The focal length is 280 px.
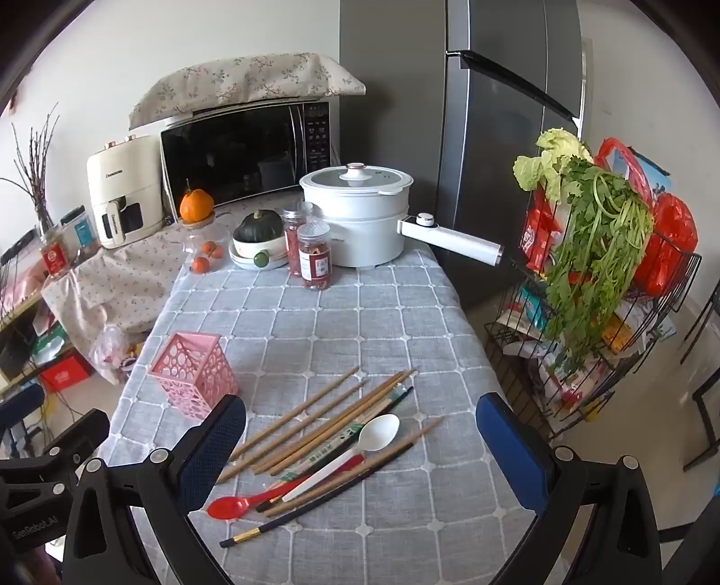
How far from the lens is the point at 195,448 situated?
67 mm

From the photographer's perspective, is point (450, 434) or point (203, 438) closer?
point (203, 438)

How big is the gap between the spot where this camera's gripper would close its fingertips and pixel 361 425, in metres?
0.209

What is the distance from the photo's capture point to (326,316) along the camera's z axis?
475 mm

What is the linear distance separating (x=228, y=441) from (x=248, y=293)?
480 mm

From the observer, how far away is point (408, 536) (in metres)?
0.210

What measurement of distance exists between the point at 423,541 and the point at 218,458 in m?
0.242

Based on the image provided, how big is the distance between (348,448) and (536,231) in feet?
1.461

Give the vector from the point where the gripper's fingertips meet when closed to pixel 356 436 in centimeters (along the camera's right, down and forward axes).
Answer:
(-0.8, 10.6, 17.9)

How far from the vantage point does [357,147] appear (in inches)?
33.27

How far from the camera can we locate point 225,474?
255 millimetres

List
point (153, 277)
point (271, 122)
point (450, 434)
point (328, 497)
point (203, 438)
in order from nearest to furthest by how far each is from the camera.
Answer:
1. point (203, 438)
2. point (328, 497)
3. point (450, 434)
4. point (271, 122)
5. point (153, 277)

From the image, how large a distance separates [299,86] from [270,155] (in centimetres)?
20.5

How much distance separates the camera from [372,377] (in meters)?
0.380

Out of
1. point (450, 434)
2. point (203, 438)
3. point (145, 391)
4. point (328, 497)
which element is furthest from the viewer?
point (145, 391)

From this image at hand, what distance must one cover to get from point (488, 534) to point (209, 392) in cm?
34.8

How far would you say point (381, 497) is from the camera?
0.817 feet

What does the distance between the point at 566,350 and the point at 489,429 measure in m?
0.320

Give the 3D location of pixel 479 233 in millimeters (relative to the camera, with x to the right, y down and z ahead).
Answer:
(342, -243, 729)

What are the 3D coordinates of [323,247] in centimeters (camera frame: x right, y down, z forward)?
(-6.8, -12.3, 47.7)

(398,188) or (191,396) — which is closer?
(191,396)

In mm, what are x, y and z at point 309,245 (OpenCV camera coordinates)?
(-93, -125, 469)

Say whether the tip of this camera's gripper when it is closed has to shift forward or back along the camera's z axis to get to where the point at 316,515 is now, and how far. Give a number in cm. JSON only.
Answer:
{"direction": "forward", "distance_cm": 10.3}

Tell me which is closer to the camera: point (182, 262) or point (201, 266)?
point (201, 266)

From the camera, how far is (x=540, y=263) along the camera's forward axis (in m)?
0.394

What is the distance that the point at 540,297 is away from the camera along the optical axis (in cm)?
41.1

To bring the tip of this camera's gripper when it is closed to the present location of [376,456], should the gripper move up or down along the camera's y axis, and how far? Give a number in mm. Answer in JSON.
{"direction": "down", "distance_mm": 120}
